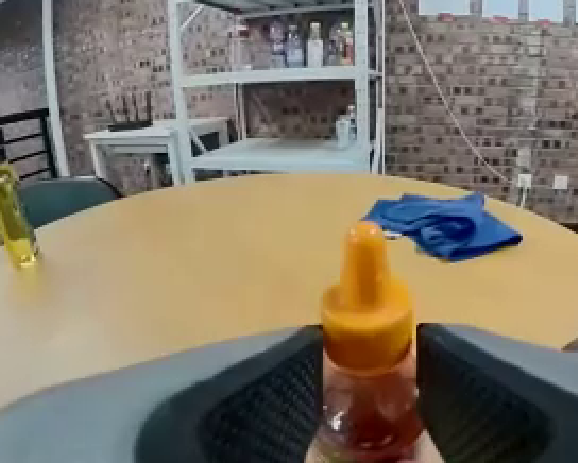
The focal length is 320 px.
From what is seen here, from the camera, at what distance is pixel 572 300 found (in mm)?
261

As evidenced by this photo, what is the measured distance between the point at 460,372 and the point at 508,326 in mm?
250

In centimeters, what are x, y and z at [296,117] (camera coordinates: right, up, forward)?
(3.0, 73.3, 201.2)

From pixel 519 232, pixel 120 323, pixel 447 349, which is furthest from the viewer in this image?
pixel 519 232

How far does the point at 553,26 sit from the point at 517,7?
0.796 ft

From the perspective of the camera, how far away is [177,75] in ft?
4.924

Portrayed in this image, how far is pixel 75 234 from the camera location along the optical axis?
0.573 meters

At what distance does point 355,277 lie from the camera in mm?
95

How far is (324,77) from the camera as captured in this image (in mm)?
1230

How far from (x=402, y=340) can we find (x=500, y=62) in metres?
1.941

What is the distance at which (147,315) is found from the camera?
0.365m

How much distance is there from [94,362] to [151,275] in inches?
6.00

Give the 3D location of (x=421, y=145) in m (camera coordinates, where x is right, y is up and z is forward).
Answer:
(0.788, 0.510, 1.760)

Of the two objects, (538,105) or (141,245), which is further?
(538,105)

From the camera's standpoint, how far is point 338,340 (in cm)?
10.2

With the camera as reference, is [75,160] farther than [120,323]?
Yes

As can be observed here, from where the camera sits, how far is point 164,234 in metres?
0.548

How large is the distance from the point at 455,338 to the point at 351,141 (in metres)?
1.615

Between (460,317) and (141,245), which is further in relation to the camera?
(141,245)

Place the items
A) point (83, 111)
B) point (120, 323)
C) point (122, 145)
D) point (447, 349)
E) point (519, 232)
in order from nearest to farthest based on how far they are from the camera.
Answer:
point (447, 349), point (120, 323), point (519, 232), point (122, 145), point (83, 111)

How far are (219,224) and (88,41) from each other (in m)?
3.040

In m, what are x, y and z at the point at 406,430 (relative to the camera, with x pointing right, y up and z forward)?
(0.041, -0.079, 0.112)

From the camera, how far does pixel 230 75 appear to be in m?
1.388
